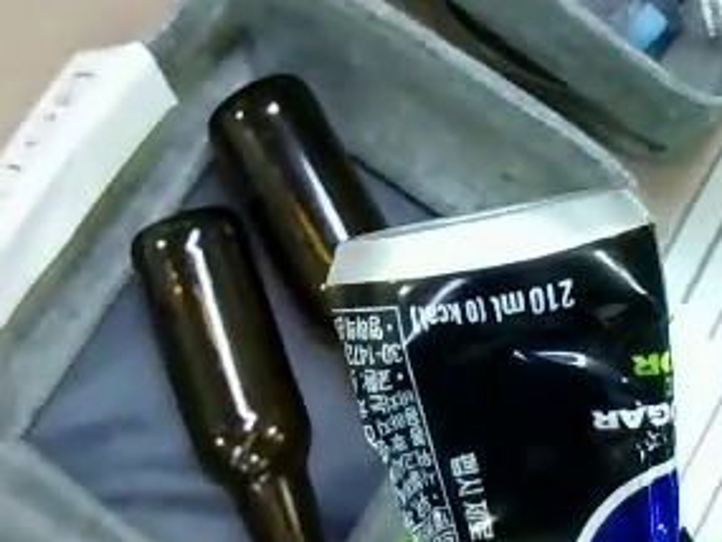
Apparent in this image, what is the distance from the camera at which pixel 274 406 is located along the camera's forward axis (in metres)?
0.40

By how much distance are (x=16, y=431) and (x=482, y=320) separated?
36.1cm

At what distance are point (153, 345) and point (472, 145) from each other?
0.18 meters

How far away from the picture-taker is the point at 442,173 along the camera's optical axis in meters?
0.46

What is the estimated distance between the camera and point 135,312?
44.2cm

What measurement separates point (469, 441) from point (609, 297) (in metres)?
0.03

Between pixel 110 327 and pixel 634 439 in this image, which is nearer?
pixel 634 439

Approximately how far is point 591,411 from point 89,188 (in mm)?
320

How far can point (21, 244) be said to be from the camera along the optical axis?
1.219 feet

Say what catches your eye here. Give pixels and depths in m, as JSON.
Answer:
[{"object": "dark can", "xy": [513, 416], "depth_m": 0.117}]

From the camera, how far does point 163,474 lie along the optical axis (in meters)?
0.43

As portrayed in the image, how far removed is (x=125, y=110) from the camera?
1.270 feet

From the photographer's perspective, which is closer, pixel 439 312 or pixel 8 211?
pixel 439 312

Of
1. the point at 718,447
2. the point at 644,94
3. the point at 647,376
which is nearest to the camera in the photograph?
the point at 647,376

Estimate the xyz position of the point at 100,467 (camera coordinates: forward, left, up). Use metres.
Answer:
(0.424, 0.127, -0.091)

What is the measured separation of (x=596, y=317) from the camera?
0.11 metres

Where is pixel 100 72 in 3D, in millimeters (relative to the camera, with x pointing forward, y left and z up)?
(401, 119, 91)

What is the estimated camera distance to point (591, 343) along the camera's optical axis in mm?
112
